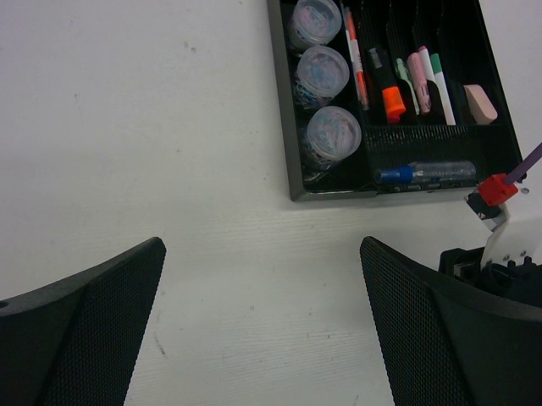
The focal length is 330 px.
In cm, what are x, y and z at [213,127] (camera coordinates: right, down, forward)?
(-7.3, -9.1, 38.4)

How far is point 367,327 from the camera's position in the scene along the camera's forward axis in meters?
0.38

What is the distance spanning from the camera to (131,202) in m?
0.35

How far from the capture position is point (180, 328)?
33.1 centimetres

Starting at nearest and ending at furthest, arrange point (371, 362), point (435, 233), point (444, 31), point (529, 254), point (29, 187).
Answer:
point (529, 254)
point (29, 187)
point (371, 362)
point (435, 233)
point (444, 31)

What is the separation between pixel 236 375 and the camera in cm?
33.3

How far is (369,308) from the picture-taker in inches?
14.97

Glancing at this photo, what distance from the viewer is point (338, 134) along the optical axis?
1.189ft

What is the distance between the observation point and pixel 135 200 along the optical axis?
347 mm

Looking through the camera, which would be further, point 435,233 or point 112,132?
point 435,233

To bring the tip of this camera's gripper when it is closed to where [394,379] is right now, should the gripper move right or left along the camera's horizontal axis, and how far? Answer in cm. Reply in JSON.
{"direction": "right", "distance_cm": 4.8}

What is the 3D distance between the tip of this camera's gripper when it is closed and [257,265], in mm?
218

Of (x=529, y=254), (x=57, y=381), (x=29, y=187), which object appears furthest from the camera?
(x=29, y=187)

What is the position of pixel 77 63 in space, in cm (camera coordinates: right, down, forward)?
(-22.2, -15.9, 36.4)

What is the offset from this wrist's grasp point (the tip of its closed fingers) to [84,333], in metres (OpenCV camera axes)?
(-0.045, 0.011, -0.057)

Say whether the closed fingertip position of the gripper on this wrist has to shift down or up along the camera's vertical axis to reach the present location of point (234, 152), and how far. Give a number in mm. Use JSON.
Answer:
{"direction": "up", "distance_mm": 86}

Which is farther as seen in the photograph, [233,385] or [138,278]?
[233,385]

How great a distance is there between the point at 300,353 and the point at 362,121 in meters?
0.27

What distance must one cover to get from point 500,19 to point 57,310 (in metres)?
0.70

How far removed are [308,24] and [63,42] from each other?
0.28 m

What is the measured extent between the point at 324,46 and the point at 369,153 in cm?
13.4

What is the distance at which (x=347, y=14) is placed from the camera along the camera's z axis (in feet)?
1.48

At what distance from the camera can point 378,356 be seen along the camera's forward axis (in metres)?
0.37

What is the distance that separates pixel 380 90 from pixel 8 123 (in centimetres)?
42.0

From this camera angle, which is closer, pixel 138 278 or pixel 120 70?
pixel 138 278

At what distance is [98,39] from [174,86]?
0.10 m

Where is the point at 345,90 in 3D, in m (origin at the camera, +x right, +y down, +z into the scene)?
(0.084, -0.139, 0.398)
